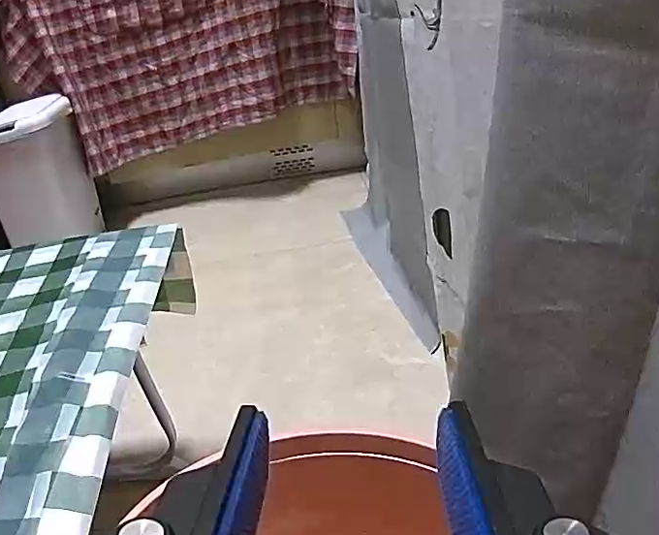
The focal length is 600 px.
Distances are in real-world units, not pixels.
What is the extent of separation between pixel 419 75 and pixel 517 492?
1.873 feet

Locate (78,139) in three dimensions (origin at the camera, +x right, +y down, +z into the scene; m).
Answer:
(-0.534, -0.274, 1.170)

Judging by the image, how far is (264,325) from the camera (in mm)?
944

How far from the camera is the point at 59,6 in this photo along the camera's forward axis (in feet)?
3.571

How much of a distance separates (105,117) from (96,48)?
0.507 ft

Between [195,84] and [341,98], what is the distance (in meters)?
0.324

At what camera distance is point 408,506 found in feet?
1.124

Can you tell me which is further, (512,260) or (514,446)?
(514,446)

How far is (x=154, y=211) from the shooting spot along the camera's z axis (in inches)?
54.11

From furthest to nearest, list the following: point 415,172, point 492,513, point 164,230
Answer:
point 415,172 > point 164,230 > point 492,513

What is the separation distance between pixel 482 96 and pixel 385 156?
52.6 centimetres

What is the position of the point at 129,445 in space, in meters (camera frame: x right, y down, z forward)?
(-0.251, 0.220, 0.690)

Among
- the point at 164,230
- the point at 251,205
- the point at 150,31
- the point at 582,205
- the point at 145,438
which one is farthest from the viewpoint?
the point at 251,205

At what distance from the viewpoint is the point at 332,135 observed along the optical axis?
1381mm

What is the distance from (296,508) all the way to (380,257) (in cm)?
73.9

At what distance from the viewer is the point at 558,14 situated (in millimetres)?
258

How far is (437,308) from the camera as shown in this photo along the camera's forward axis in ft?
2.408

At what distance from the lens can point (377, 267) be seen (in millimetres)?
1046

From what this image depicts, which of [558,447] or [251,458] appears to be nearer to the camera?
[251,458]

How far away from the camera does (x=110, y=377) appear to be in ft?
1.204

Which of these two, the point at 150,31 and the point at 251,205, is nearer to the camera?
the point at 150,31

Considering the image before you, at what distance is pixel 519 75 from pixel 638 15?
0.258ft

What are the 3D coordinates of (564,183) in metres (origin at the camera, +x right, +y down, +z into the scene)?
(0.123, -0.044, 0.293)
